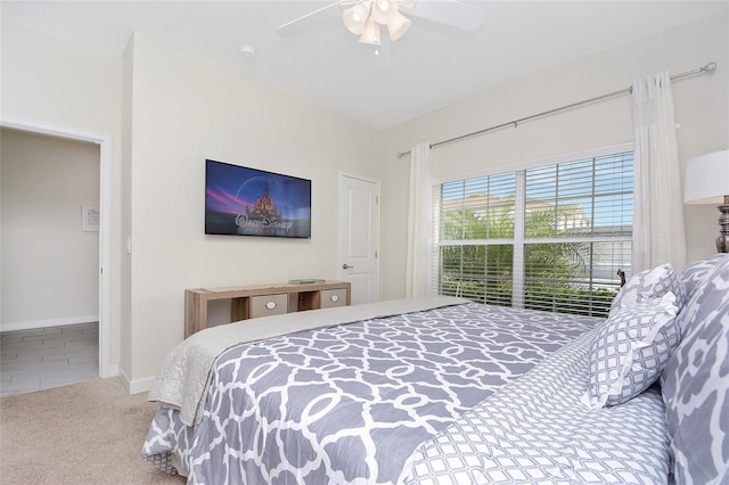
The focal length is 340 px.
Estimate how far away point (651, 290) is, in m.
1.35
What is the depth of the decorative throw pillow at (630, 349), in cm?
91.4
